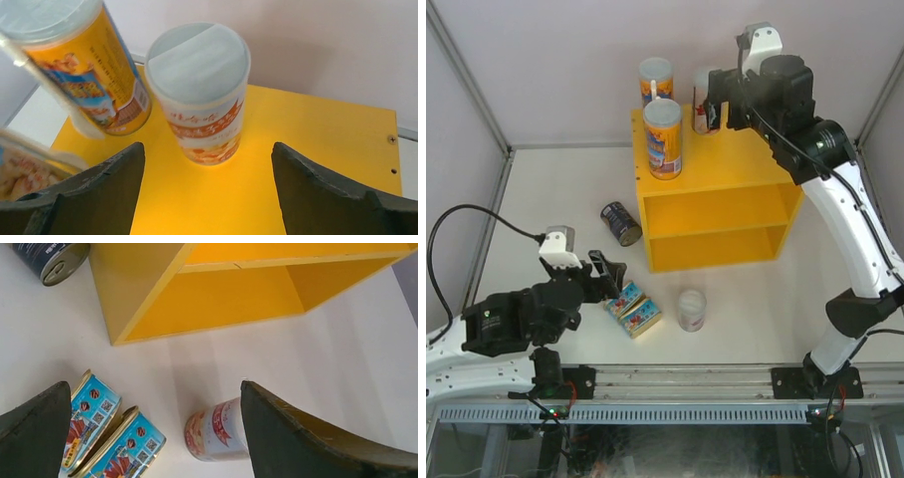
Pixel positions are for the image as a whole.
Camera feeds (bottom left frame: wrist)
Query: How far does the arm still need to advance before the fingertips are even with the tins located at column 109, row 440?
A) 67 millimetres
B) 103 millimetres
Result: A
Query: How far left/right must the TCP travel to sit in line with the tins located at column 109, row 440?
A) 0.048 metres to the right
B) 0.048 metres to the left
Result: B
